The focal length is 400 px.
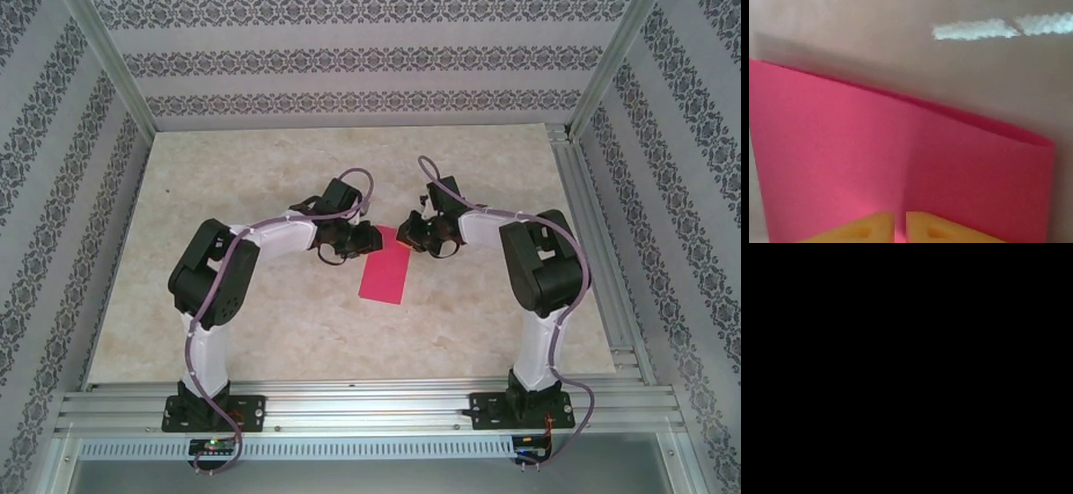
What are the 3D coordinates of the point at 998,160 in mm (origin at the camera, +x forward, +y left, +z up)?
(79, -17, -7)

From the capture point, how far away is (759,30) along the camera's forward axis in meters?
0.116

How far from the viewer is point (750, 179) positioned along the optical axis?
147 mm

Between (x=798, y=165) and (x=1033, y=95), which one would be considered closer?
(x=1033, y=95)

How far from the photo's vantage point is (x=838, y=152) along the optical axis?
0.107m

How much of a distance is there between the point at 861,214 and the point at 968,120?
0.148ft

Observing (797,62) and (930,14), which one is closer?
(930,14)

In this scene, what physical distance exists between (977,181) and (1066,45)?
32mm

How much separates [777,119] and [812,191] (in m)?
0.024

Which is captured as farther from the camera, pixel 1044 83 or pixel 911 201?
pixel 911 201

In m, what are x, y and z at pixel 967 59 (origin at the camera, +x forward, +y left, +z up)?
(0.078, -0.011, 0.012)

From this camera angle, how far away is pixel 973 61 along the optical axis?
7.7cm

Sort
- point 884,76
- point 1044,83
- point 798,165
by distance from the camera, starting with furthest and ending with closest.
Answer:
point 798,165
point 884,76
point 1044,83

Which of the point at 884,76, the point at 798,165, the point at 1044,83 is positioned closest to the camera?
the point at 1044,83

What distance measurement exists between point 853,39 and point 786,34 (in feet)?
0.086

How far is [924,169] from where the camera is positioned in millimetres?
90

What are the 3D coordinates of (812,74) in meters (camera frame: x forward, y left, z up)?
(0.105, 0.026, 0.013)

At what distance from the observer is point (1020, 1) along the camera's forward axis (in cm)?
6.8

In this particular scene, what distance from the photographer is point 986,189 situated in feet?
0.270

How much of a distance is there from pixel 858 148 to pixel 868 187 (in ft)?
0.034

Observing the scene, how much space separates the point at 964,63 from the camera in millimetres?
78

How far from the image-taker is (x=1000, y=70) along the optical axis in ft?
0.244
